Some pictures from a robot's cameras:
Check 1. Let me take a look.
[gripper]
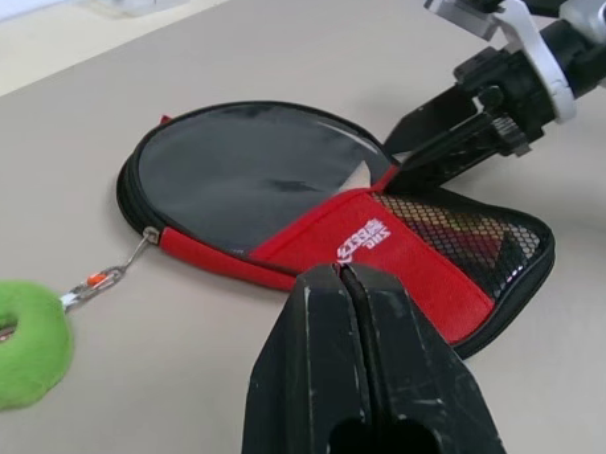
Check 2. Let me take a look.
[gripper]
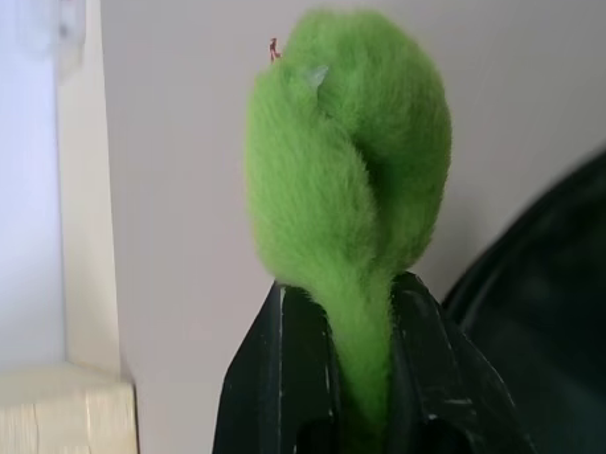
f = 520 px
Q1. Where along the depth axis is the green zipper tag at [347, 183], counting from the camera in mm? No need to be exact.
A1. 72

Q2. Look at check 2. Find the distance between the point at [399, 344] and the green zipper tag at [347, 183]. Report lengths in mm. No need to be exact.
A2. 23

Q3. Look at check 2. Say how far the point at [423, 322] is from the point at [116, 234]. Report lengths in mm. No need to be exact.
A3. 375

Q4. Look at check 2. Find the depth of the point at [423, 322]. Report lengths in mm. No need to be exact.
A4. 71

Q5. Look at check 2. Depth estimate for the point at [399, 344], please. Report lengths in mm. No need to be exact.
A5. 68

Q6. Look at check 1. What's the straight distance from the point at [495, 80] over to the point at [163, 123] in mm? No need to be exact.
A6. 234

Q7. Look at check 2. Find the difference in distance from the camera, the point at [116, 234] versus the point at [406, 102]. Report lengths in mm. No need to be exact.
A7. 335

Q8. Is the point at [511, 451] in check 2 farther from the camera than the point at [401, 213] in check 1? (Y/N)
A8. N

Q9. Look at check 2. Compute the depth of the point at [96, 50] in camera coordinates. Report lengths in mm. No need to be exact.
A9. 466

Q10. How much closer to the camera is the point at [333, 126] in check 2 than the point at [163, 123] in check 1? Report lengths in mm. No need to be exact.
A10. 319

